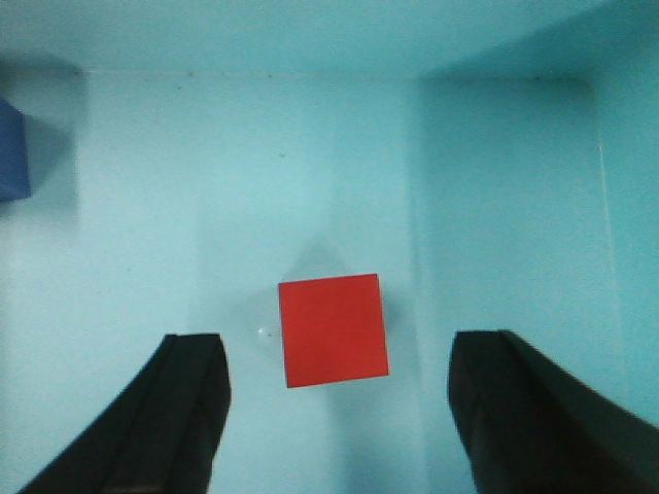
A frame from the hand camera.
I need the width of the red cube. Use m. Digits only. 0.035
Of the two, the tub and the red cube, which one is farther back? tub
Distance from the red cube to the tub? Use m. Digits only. 0.111
